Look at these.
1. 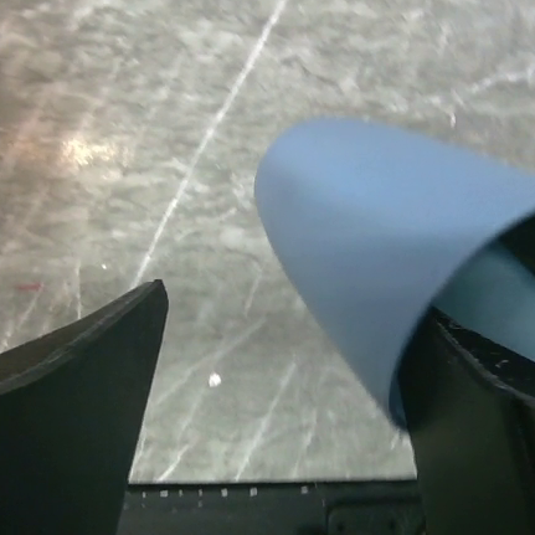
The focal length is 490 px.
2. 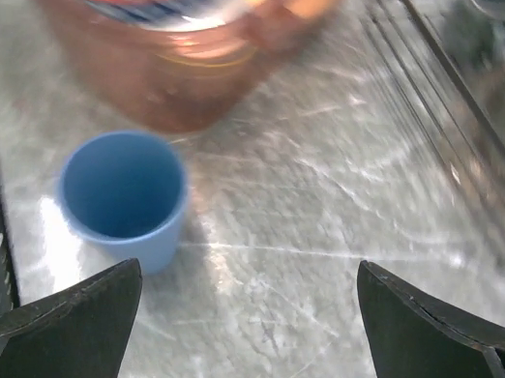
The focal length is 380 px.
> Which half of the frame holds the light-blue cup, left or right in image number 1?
right
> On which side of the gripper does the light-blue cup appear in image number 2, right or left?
left
